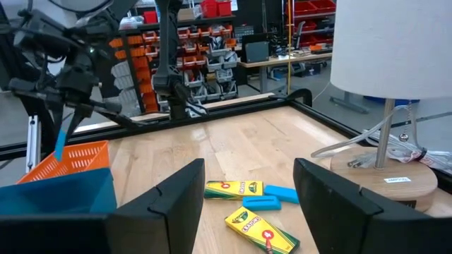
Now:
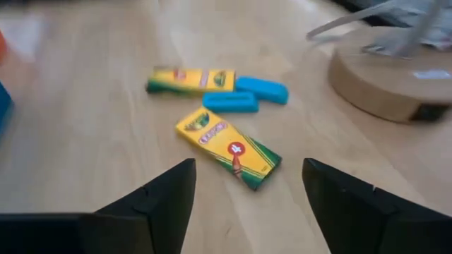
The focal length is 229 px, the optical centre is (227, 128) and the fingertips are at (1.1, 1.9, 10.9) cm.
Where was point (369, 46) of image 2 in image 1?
[352, 161]
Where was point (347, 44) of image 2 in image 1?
[338, 160]
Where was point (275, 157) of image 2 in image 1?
[294, 240]
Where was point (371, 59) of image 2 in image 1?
[355, 170]
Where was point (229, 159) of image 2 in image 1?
[263, 242]
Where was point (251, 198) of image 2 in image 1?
out of view
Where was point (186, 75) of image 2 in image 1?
[230, 186]
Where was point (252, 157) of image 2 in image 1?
[279, 240]
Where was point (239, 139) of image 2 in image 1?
[269, 228]
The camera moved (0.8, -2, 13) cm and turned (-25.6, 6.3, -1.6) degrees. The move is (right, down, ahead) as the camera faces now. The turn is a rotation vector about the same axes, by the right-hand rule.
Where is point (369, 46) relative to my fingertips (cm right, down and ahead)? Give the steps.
Same point in image 1: (352, 161)
Lens distortion: small
With the camera's turn undone = (352, 161) rotated by (25.6, -6.3, 1.6) degrees = (325, 60)
Shift in x = 325 − 369 = -44 px
Pixels from centre = 325 − 227 = 98 px
Depth = (focal length × move right − pixels from centre × move ahead) ÷ shift = (229 × 0.8 − 98 × 13) ÷ (-44) = (183.2 − 1274) ÷ (-44) = -1090.8 ÷ (-44) = 24.8 cm
Right of the camera ≈ 15.5 cm
Down from the camera ≈ -9.0 cm
Offset = (right, down, depth) − fingertips = (15.5, -9.0, 24.8) − (1.1, 1.9, 10.9) = (14.4, -10.9, 13.9) cm
If I closed now, would that point be between the fingertips? no
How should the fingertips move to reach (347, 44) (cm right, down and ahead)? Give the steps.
Same point in image 1: (338, 160)
Lens distortion: small
With the camera's turn undone = (338, 160) rotated by (25.6, -6.3, 1.6) degrees = (312, 59)
Shift in x = 312 − 347 = -35 px
Pixels from centre = 312 − 227 = 85 px
Depth = (focal length × move right − pixels from centre × move ahead) ÷ shift = (229 × 0.8 − 85 × 13) ÷ (-35) = (183.2 − 1105) ÷ (-35) = -921.8 ÷ (-35) = 26.3 cm
Right of the camera ≈ 14.0 cm
Down from the camera ≈ -9.7 cm
Offset = (right, down, depth) − fingertips = (14.0, -9.7, 26.3) − (1.1, 1.9, 10.9) = (12.9, -11.6, 15.4) cm
If I closed now, would that point be between the fingertips? no
